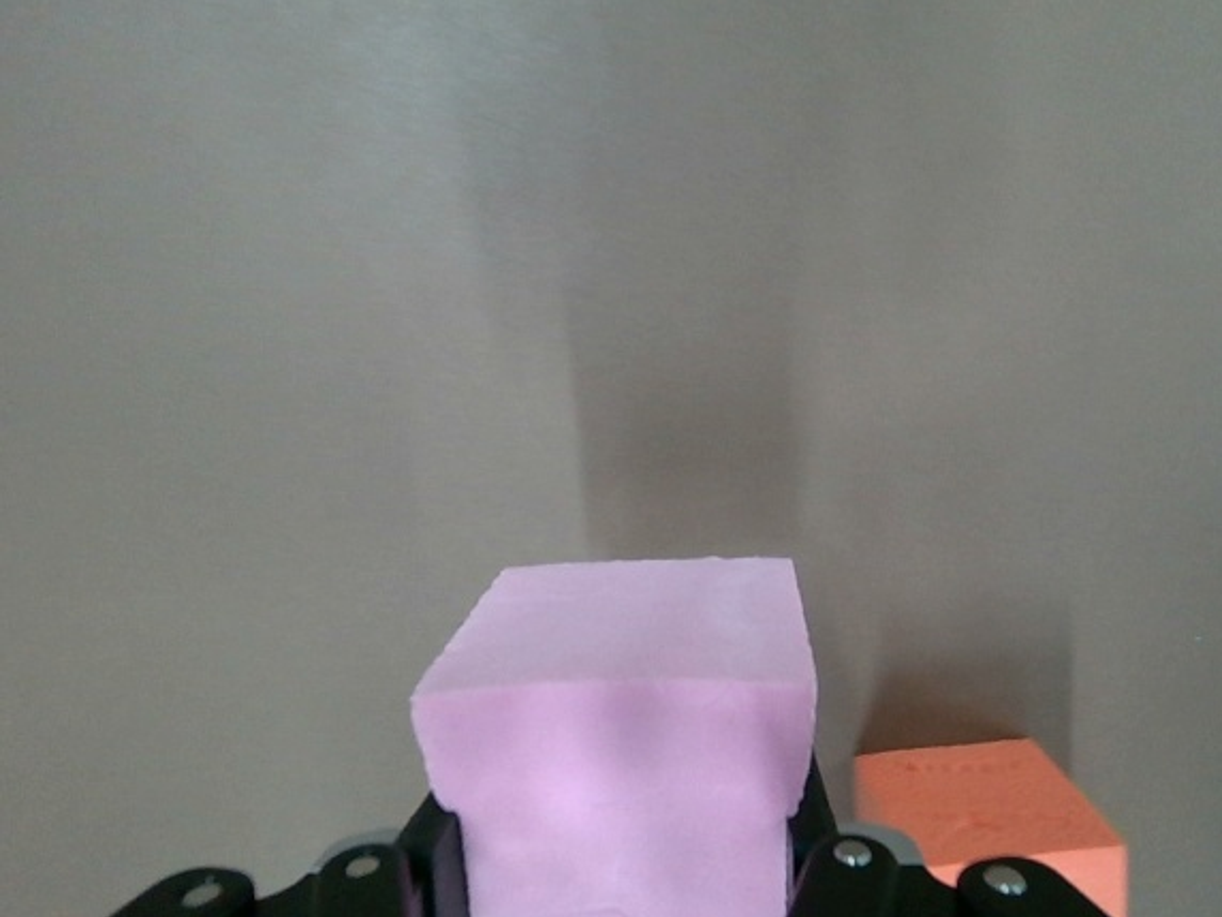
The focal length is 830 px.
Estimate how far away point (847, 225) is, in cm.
23.6
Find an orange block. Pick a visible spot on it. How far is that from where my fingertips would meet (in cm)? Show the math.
Where the fingertips would meet: pixel (634, 779), depth ≈ 16.4 cm
Orange block: pixel (970, 804), depth ≈ 23.7 cm
Forward = object depth - fingertip depth = 23.7 - 16.4 = 7.3 cm
Right of the fingertips ≈ 9.2 cm
Down from the fingertips ≈ 3.5 cm
Distance = √(forward² + right² + down²) = √(7.3² + 9.2² + 3.5²) = 12.3 cm
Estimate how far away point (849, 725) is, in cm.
26.8
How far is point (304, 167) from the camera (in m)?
0.23
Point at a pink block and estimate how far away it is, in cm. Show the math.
Pixel: (614, 719)
Opposite edges: (428, 772), (804, 772)
Size in the image = 804 - 428 = 376 px
True size ≈ 5.8 cm
Depth = focal length · true size / size in the image = 830 · 5.8 / 376 = 12.8 cm
